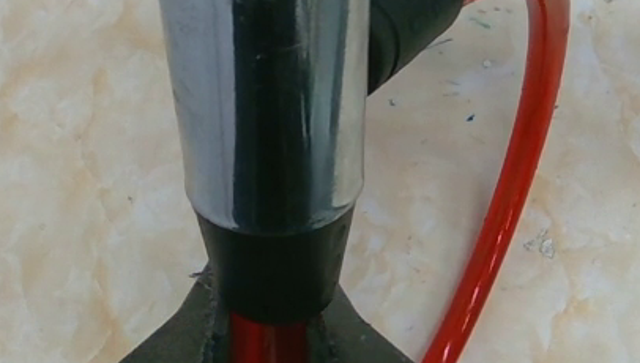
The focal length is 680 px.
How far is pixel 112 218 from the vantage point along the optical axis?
334 millimetres

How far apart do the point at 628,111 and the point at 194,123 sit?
25.4 cm

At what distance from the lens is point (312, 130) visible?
0.08 meters

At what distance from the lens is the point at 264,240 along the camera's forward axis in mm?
89

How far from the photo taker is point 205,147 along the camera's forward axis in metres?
0.08

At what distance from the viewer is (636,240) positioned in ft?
0.92

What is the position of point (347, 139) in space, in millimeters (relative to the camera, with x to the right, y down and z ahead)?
(3, -5, 86)

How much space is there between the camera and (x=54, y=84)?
35.9cm

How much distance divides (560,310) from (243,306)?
0.21 metres

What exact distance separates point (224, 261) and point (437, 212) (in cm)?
21.4

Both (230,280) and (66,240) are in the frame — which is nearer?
(230,280)

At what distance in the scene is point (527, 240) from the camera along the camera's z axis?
0.946ft

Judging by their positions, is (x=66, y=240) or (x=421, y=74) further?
(x=66, y=240)

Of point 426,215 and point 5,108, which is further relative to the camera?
point 5,108

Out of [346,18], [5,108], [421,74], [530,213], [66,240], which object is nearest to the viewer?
[346,18]

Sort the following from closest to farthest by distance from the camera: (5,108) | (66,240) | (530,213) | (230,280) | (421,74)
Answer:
(230,280), (530,213), (421,74), (66,240), (5,108)

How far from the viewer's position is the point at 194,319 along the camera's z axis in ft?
0.34

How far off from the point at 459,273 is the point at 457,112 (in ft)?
0.23

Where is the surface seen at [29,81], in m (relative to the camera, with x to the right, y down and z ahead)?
(-0.160, -0.055, 0.363)

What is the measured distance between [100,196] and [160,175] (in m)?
0.03

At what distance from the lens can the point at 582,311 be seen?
279mm

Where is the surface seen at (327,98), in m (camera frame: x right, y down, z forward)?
(0.001, -0.010, 0.079)

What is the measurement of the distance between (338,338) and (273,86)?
0.133 ft
